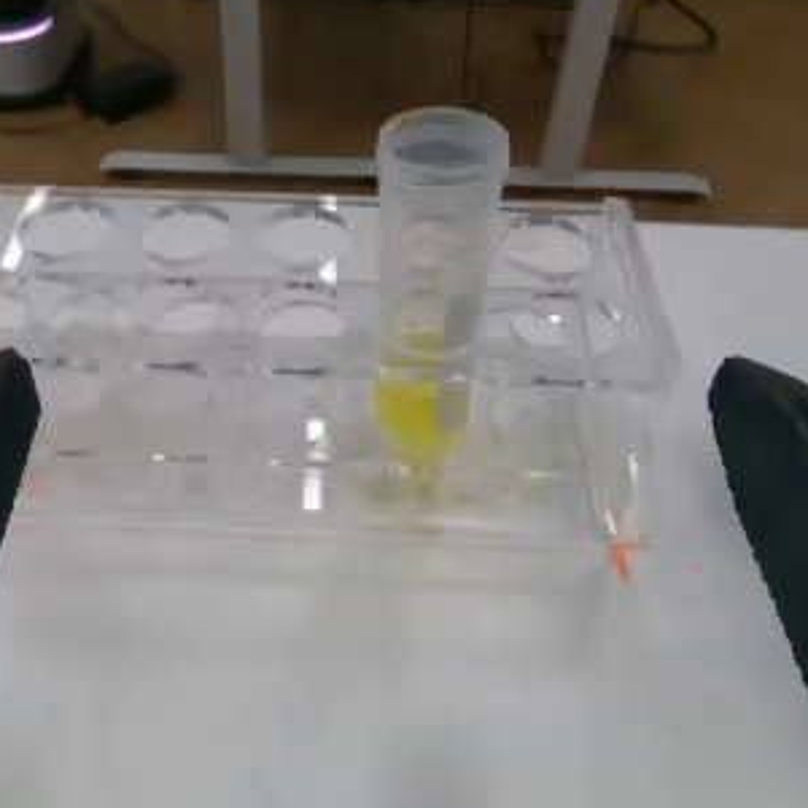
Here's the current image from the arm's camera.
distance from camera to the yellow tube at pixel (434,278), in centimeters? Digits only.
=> 21.3
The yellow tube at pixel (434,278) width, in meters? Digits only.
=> 0.026
